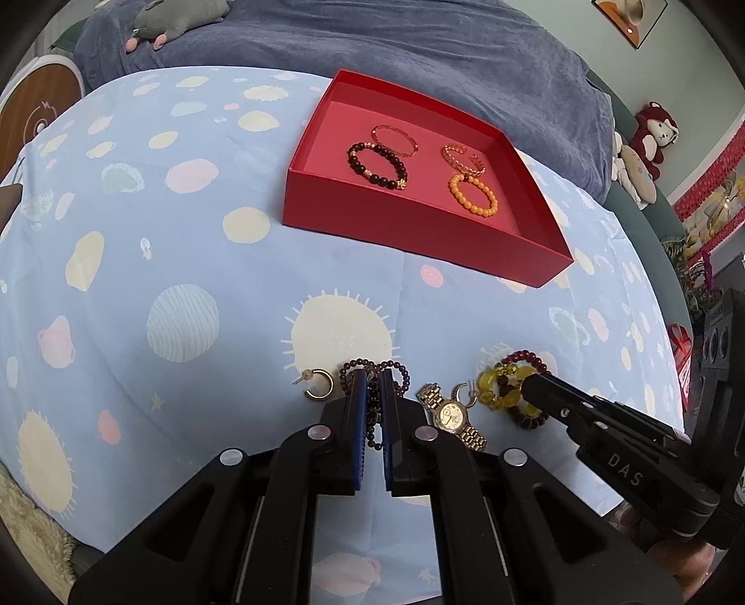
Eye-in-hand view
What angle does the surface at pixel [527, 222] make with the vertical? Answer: around 3 deg
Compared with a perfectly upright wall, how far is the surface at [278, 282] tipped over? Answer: around 90 deg
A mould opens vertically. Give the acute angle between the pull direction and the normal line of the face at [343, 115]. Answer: around 1 deg
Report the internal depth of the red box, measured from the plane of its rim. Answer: around 4.8 centimetres
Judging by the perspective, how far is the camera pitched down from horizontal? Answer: around 57 deg
